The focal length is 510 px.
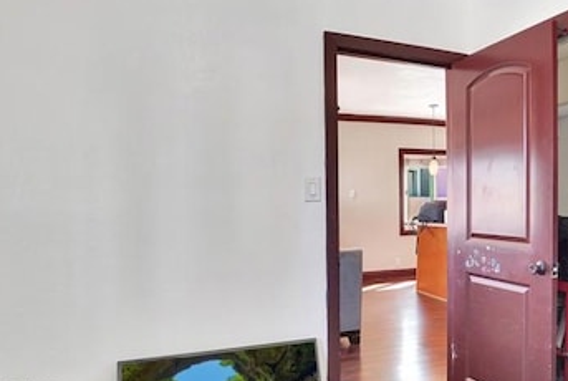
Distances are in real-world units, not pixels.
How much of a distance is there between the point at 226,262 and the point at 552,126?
1631 mm

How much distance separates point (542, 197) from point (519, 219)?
0.18 meters

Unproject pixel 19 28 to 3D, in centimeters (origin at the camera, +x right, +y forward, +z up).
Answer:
(-107, 231, 66)

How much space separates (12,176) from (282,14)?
4.68 ft

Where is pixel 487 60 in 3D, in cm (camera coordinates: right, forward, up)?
(107, 257, 68)

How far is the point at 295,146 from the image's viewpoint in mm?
2611

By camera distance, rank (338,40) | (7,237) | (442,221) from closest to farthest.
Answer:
(7,237) → (338,40) → (442,221)

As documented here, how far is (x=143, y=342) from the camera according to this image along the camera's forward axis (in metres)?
2.40

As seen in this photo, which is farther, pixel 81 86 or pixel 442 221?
pixel 442 221

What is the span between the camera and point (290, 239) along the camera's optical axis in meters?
2.59

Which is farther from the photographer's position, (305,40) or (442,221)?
(442,221)

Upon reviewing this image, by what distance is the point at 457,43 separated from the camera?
2930mm

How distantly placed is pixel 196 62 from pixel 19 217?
102cm

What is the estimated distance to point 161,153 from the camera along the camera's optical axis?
2.44 metres

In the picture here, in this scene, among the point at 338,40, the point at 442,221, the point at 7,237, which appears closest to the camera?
the point at 7,237

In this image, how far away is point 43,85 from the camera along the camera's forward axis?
2326mm

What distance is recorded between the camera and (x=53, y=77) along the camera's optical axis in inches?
92.1

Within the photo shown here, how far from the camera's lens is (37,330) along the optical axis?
2.28 meters

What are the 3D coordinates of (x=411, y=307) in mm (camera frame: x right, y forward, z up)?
(1463, 5588, -1333)

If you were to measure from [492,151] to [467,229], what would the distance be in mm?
460

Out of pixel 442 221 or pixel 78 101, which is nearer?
pixel 78 101

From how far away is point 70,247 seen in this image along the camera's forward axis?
7.62 feet

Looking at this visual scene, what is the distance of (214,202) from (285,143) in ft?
1.52
